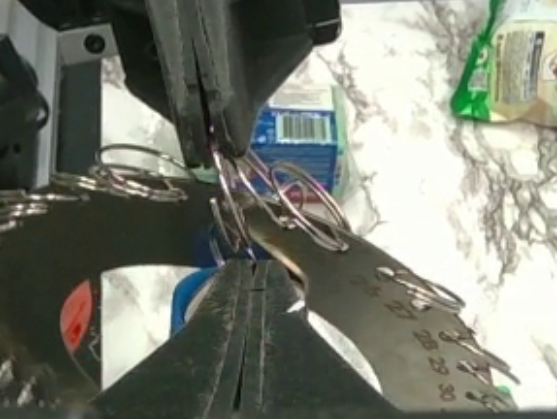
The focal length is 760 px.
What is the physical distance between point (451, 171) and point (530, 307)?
0.14 metres

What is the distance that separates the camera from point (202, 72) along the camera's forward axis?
5.55 inches

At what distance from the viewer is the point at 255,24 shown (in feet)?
0.65

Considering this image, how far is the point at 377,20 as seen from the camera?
0.77 m

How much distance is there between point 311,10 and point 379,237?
15.26 inches

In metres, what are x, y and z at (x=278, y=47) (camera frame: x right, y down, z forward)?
(0.000, -0.043, 0.201)

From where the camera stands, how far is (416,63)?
72.6cm

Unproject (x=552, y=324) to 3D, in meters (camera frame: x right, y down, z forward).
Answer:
(0.191, 0.080, 0.533)

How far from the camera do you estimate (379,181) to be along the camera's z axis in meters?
0.62

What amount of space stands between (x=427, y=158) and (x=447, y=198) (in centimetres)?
4.7

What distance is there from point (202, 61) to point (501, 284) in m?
0.46

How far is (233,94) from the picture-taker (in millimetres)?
140

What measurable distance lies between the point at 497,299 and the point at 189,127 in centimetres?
44.9

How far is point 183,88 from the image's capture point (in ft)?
0.46

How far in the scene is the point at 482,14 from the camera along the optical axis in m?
0.79

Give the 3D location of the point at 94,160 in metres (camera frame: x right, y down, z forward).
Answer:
(-0.150, -0.041, 0.622)

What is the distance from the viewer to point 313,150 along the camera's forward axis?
555 millimetres
